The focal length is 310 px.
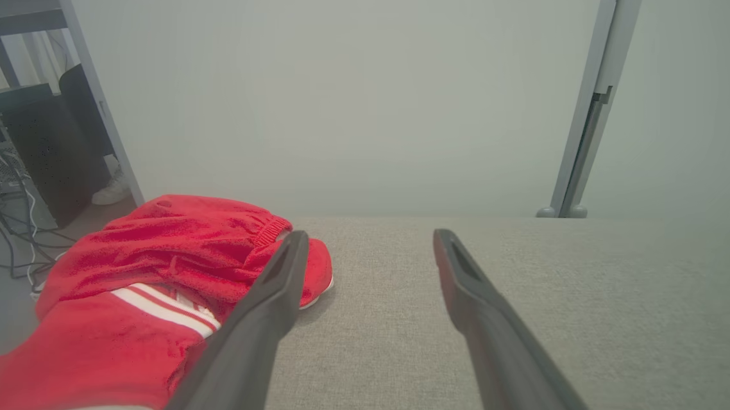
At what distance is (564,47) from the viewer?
1.883ft

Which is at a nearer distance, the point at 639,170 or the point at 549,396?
the point at 549,396

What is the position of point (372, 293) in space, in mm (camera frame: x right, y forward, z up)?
(7, 294, -83)

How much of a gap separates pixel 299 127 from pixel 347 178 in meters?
0.149

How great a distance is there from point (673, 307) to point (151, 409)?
0.403 m

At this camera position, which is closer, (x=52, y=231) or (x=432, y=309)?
(x=432, y=309)

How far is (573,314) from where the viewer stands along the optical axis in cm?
25.5

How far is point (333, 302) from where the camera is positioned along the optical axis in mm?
286

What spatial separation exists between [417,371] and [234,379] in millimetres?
192

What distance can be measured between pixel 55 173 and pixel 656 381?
5.711ft

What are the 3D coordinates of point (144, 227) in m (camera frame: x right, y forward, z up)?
(-0.172, 0.248, -0.018)

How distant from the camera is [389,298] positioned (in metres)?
0.287

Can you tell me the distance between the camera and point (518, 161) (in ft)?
2.206

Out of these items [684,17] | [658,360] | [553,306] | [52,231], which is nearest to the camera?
[658,360]

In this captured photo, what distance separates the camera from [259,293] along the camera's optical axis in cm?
8.0

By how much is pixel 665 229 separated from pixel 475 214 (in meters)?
0.371

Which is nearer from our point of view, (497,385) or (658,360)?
(497,385)

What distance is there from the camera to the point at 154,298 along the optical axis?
0.210 meters

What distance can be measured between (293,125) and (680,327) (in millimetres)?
659

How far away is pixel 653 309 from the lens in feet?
0.836

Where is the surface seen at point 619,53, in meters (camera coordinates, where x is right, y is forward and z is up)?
(0.488, 0.574, 0.292)

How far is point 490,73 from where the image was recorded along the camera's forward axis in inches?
23.78

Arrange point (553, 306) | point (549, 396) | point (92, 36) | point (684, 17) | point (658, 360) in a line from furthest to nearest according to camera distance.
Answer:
point (92, 36), point (684, 17), point (553, 306), point (658, 360), point (549, 396)
